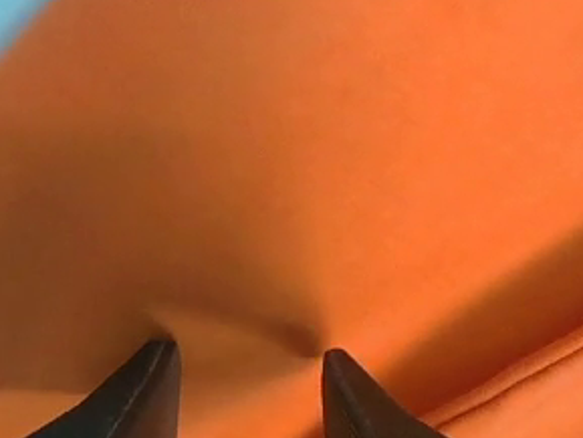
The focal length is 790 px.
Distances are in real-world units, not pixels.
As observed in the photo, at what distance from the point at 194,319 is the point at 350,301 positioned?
2.9 cm

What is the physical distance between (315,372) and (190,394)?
1.00 inches

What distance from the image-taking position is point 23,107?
10.3 cm

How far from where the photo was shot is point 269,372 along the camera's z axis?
15.5 cm

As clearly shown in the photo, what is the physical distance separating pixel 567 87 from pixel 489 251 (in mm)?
35

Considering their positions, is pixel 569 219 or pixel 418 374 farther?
pixel 418 374

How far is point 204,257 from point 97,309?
0.020m

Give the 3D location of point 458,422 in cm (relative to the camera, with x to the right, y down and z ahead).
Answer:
(3.8, 4.6, 17.8)

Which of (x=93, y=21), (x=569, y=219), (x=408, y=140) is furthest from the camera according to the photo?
(x=569, y=219)

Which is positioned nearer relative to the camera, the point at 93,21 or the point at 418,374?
the point at 93,21

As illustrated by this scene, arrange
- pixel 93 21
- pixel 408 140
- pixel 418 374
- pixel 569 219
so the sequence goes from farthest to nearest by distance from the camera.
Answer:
pixel 418 374 → pixel 569 219 → pixel 408 140 → pixel 93 21

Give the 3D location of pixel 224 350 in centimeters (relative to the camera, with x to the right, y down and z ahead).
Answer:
(-1.3, 2.5, 14.7)

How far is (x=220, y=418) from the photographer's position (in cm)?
16.1

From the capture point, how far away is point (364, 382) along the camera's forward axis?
4.73 inches

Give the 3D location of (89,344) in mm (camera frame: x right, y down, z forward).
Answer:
(-35, 22, 136)

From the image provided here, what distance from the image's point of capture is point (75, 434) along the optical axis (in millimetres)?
95

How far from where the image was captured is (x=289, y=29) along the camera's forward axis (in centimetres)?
10.5

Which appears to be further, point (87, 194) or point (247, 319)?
point (247, 319)

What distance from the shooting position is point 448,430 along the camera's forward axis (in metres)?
0.179

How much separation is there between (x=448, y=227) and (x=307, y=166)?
0.104 ft

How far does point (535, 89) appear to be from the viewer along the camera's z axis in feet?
0.404

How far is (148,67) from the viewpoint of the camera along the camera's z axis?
0.104 meters

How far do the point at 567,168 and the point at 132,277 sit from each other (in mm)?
75
